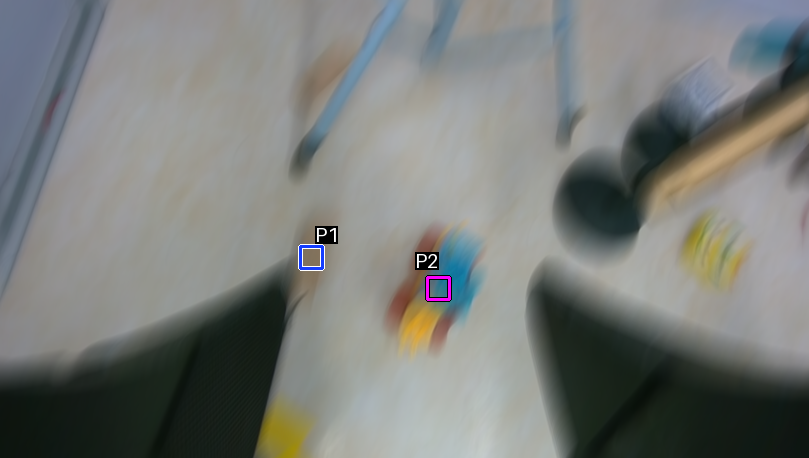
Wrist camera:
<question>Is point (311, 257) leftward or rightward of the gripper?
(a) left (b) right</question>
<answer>(a)</answer>
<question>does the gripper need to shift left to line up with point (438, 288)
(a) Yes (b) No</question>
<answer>(b)</answer>
